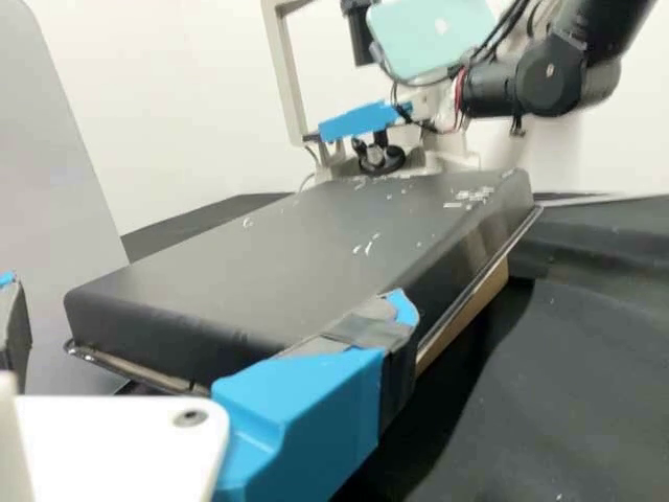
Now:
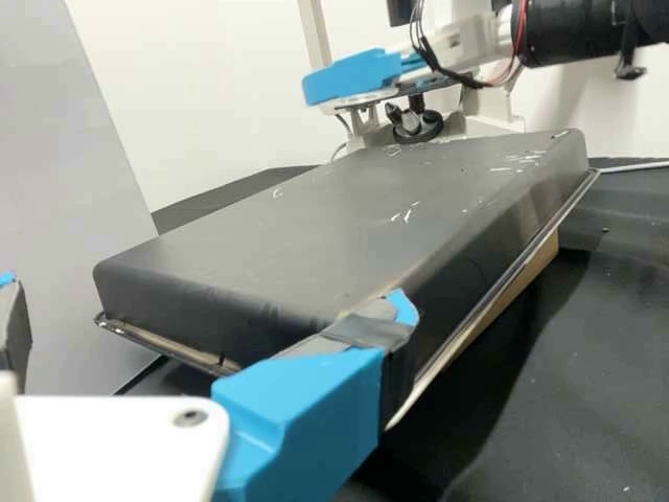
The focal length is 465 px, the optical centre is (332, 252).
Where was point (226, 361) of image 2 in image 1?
[196, 386]
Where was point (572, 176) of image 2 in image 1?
[518, 210]
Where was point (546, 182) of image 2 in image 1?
[493, 217]
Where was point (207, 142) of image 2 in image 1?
[176, 168]
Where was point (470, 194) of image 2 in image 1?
[426, 228]
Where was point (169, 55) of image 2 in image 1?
[140, 83]
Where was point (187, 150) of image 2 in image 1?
[156, 174]
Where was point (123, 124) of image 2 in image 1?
[91, 149]
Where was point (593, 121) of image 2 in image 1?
[541, 158]
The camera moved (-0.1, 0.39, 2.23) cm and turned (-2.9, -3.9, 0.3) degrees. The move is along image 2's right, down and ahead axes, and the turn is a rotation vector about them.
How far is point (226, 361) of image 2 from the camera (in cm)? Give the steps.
Same point in image 1: (196, 386)
Lens distortion: small
Corrected for the turn = (196, 386) rotated by (2.9, 3.9, -0.3) degrees = (232, 359)
Shift in x = 232 − 226 = 6 px, too small to triangulate
Estimated depth ≈ 26.3 cm
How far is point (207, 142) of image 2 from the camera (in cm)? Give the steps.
Same point in image 1: (176, 168)
Lens distortion: small
Corrected for the turn = (176, 168) rotated by (2.9, 3.9, -0.3) degrees = (209, 146)
Shift in y = 146 − 142 = 4 px, too small to triangulate
Estimated depth ≈ 117.2 cm
